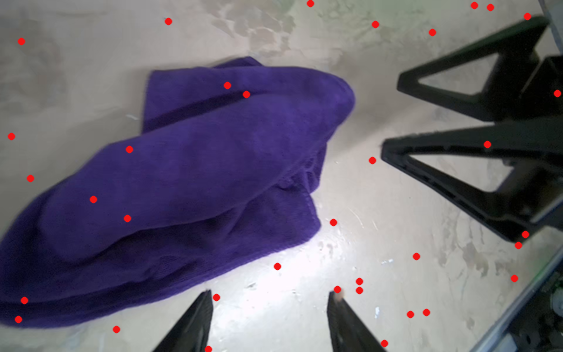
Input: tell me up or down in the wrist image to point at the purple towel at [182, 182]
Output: up
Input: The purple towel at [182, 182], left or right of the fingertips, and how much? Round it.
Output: 5 cm left
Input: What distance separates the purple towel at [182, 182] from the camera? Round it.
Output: about 11 cm
